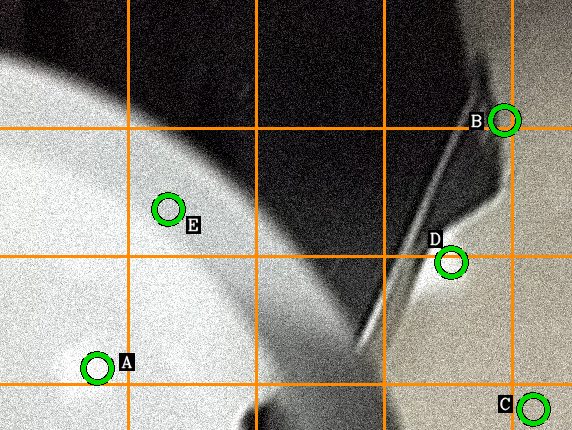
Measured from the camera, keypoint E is 12.5 centimeters away.
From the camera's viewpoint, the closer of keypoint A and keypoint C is keypoint A.
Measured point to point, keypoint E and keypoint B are 64.2 centimeters apart.
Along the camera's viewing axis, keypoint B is 68.4 centimeters out.
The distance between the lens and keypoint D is 72.9 centimeters.
